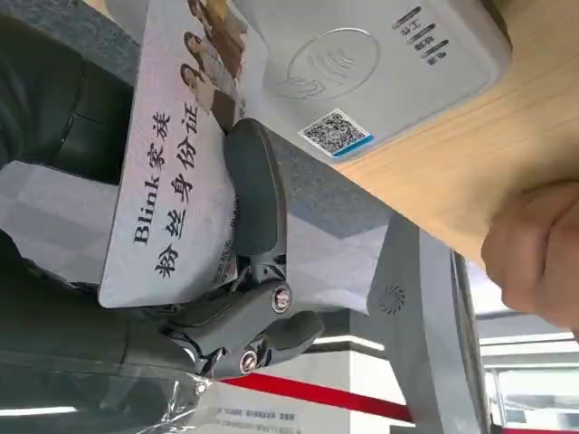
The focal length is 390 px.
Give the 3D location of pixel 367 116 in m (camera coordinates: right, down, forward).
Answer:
(0.030, -0.040, 0.157)

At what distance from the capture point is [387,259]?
4.625ft

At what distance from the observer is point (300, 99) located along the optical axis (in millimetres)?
150

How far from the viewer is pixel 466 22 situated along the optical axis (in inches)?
4.81

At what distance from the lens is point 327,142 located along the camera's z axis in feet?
0.557

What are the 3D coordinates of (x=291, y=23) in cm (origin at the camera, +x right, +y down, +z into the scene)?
(0.0, -6.1, 12.4)

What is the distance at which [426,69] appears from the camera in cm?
13.7

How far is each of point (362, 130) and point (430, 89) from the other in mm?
30

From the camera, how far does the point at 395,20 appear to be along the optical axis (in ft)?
0.399

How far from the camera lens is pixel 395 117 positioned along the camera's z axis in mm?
158

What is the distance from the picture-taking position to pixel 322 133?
0.166 metres

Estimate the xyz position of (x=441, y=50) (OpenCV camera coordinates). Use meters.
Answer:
(0.049, -0.054, 0.131)

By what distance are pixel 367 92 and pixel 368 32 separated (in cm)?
2.5

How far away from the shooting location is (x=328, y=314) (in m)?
3.604
